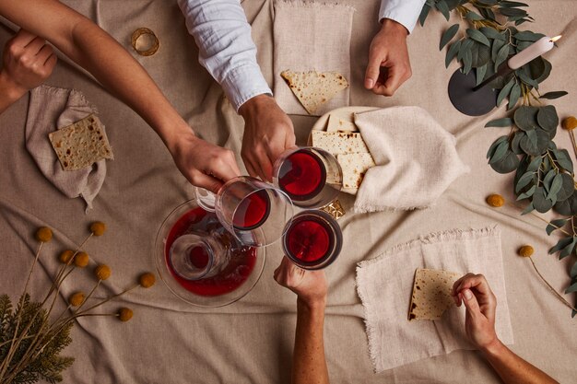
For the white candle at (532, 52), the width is 0.02 m.
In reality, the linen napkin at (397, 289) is 0.29 m wide.
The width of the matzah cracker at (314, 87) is 0.11 m.
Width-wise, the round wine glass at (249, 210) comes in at 0.09 m.
